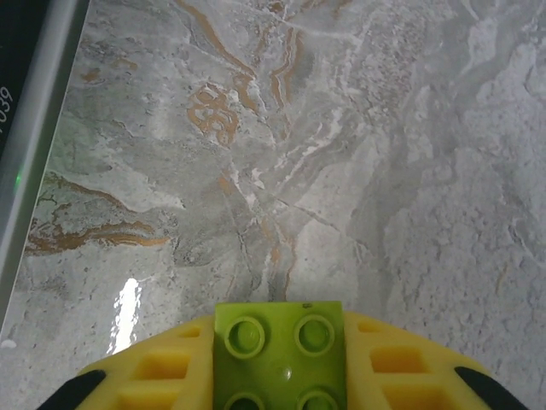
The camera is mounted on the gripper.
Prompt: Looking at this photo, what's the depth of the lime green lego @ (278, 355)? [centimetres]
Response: The lime green lego @ (278, 355) sits 7.7 centimetres from the camera.

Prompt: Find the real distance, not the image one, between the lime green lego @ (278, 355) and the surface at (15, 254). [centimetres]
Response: The segment joining the lime green lego @ (278, 355) and the surface at (15, 254) has a length of 8.6 centimetres.

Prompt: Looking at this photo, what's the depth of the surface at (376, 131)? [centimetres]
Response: The estimated depth of the surface at (376, 131) from the camera is 12.0 centimetres.

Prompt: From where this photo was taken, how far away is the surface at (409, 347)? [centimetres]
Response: In this image, the depth of the surface at (409, 347) is roughly 7.0 centimetres.

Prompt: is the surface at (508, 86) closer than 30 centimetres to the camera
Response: Yes.

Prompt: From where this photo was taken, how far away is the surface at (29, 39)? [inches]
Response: In camera coordinates, the surface at (29, 39) has a depth of 4.7 inches.

